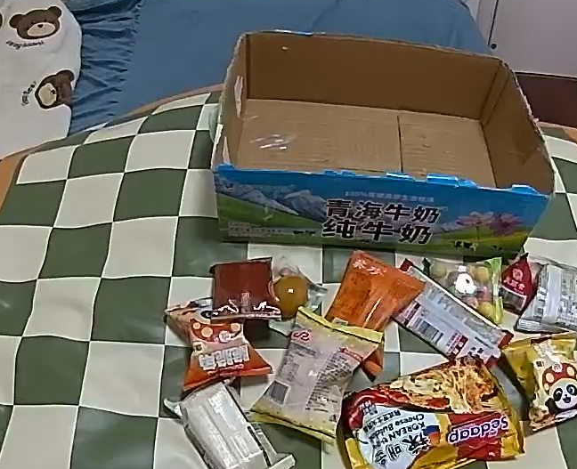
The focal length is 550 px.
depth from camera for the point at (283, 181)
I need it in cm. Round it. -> The distance from the camera to the point at (283, 181) comes out to 45cm.
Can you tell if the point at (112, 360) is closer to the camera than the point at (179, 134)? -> Yes
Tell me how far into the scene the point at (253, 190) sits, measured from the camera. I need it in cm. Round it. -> The z-distance from the camera to the point at (253, 190) is 46cm.
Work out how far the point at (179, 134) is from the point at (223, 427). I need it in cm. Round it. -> The vector from the point at (179, 134) to the point at (223, 427) has a length of 34cm.
